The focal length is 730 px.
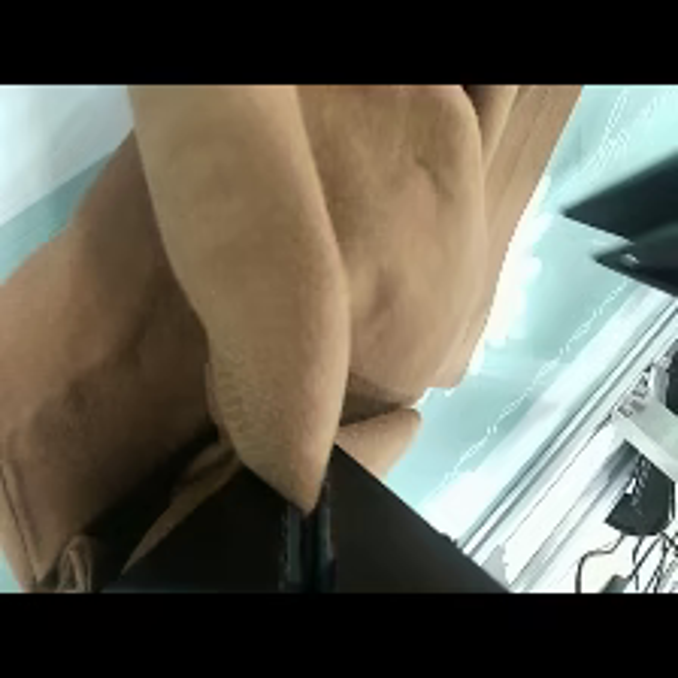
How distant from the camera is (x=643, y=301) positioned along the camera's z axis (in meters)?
0.474

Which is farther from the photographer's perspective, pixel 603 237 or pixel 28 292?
pixel 603 237

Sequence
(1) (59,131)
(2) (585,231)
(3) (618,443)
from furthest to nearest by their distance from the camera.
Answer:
1. (3) (618,443)
2. (2) (585,231)
3. (1) (59,131)

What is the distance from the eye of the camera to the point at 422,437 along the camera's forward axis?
341mm

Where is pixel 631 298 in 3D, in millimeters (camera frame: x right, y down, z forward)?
(197, -33, 455)

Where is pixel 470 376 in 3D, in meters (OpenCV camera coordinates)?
(0.074, 0.012, 0.350)

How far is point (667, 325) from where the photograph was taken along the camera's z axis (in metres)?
0.506

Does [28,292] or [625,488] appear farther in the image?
[625,488]

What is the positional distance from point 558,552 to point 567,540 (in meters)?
0.013

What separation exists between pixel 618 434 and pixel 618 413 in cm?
1.5

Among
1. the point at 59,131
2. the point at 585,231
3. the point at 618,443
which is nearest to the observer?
the point at 59,131

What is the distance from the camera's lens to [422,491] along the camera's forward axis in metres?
0.364

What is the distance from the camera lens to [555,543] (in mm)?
544

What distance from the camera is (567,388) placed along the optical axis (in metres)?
0.445

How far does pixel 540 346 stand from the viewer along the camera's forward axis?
1.286 ft

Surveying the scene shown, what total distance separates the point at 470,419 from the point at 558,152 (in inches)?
5.28

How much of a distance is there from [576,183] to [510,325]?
0.074 meters

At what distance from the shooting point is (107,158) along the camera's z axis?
0.175 meters

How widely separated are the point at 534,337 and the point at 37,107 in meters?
0.287

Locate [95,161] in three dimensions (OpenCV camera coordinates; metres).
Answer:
(-0.053, -0.045, 0.174)

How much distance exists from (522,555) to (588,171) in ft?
0.905

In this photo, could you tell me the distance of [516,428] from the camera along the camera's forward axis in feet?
1.359

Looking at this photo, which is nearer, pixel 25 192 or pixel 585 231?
pixel 25 192
